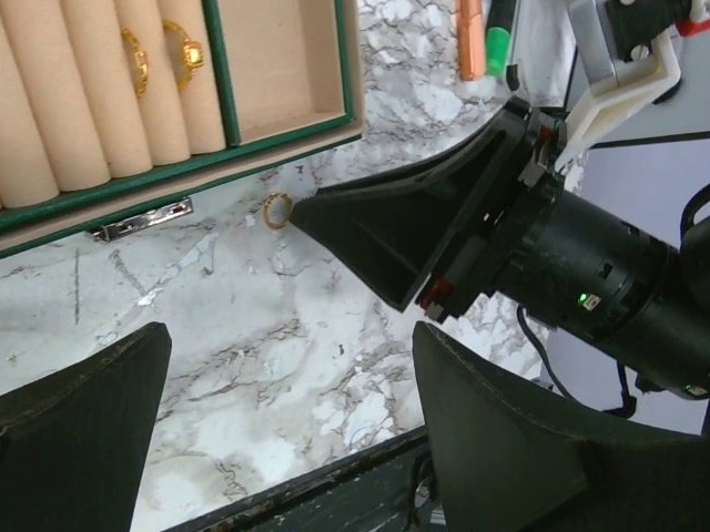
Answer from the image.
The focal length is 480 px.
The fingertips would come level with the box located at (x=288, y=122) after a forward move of 0.103 metres.
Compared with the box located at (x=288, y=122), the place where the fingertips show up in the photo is lower.
